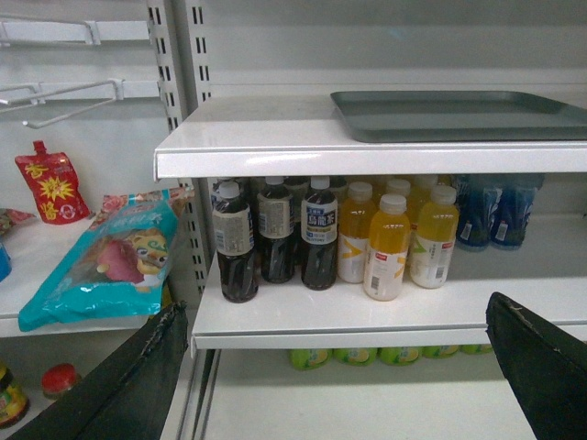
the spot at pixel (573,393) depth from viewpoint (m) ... 0.073
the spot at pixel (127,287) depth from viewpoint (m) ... 0.561
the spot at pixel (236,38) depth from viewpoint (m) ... 0.705
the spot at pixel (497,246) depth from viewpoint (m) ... 0.812
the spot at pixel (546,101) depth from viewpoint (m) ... 0.610
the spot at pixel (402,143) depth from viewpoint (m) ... 0.454
